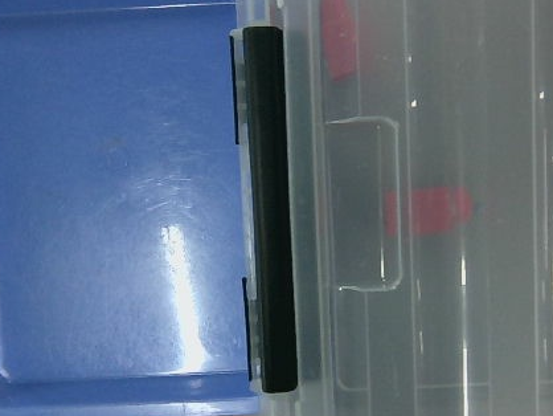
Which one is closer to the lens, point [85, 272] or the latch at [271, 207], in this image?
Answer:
the latch at [271, 207]
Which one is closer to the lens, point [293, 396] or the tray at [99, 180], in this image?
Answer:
point [293, 396]
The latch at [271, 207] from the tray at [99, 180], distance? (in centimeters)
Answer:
22.2 cm
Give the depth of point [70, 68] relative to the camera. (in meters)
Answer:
0.468 m
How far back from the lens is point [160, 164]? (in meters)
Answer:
0.470 m
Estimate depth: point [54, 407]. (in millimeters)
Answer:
471 mm
